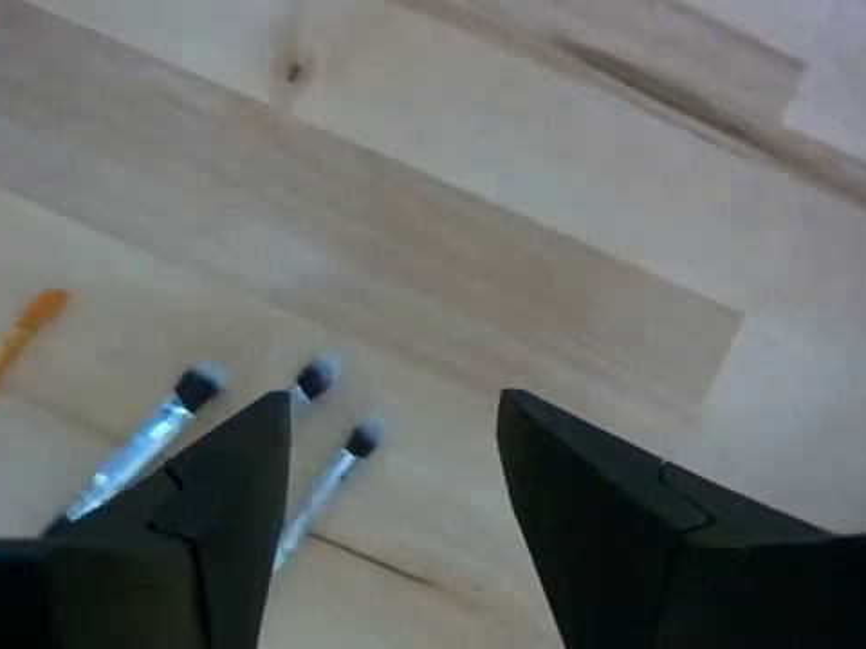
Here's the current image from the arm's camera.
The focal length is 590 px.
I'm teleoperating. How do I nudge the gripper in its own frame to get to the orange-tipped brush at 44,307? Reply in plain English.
8.7 cm left, 0.8 cm up and 4.1 cm forward, gripper frame.
